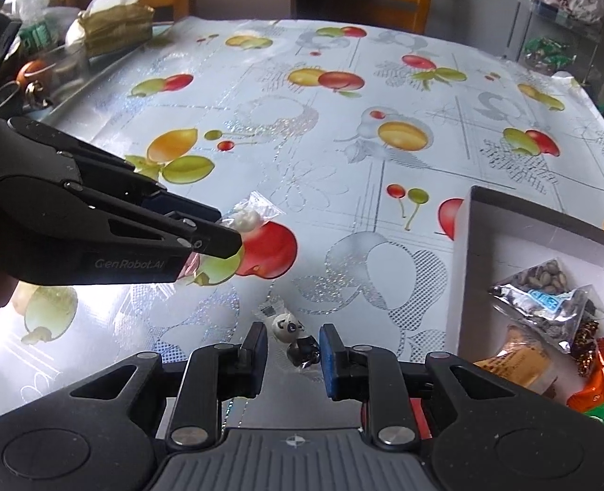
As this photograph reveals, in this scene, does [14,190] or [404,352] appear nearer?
[14,190]

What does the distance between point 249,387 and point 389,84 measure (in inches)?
17.39

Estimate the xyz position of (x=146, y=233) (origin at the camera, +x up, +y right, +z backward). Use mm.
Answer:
(5, -63, -132)

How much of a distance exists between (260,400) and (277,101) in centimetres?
33.1

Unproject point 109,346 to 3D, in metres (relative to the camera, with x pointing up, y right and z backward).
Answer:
(-0.070, -0.133, -0.210)

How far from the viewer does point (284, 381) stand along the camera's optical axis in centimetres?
20.0

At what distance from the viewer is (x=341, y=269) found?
25.1cm

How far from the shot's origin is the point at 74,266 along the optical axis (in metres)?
0.100

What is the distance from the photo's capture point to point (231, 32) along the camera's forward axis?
0.564 meters

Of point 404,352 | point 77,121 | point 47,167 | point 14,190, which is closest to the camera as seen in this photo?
point 14,190

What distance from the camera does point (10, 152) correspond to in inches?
4.16

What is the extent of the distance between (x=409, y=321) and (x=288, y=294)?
3.32 inches

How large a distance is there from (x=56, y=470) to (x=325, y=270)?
221 millimetres

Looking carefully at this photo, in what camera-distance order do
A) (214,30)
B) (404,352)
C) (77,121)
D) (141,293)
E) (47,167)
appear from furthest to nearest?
(214,30) → (77,121) → (141,293) → (404,352) → (47,167)

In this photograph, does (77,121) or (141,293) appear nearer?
(141,293)

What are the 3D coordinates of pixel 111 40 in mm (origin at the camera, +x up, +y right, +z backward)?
(382, -350, -497)

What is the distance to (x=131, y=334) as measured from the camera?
21.6cm

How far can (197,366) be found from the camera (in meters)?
0.082

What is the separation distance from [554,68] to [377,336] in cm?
142.3

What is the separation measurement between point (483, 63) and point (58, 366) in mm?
724

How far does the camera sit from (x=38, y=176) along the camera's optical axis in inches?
4.31

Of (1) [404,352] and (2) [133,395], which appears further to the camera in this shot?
(1) [404,352]

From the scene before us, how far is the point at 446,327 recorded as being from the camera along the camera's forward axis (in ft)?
0.724
